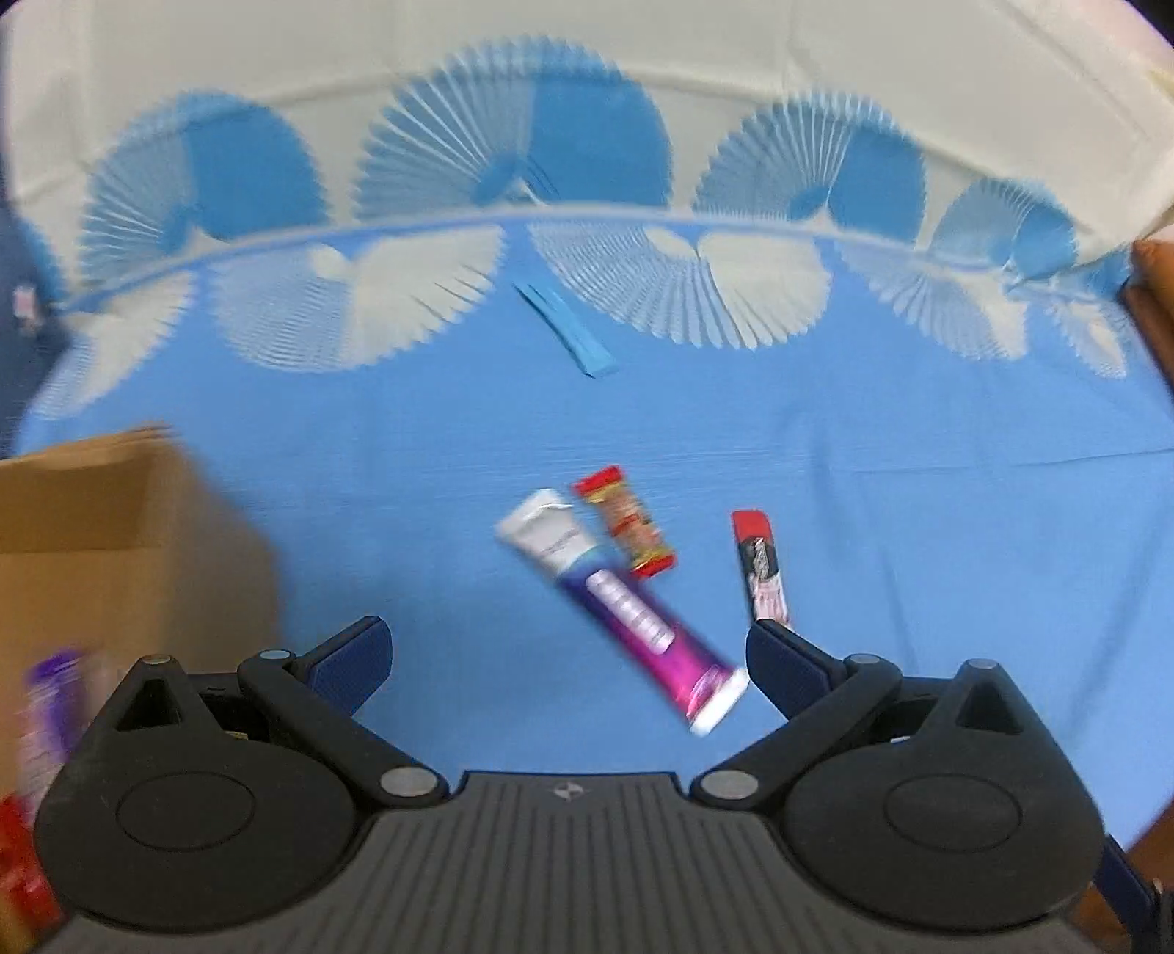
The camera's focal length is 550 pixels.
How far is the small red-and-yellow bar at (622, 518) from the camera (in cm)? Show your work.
Real size ≈ 7.1 cm
Opposite edges: (593, 473), (658, 573)
Size in the image = √((658 − 593)² + (573 − 473)²) = 119 px
Depth = focal length × real size / size in the image = 550 × 7.1 / 119 = 32.8 cm
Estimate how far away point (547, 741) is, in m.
0.251
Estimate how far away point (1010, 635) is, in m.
0.275
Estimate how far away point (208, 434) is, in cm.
33.4
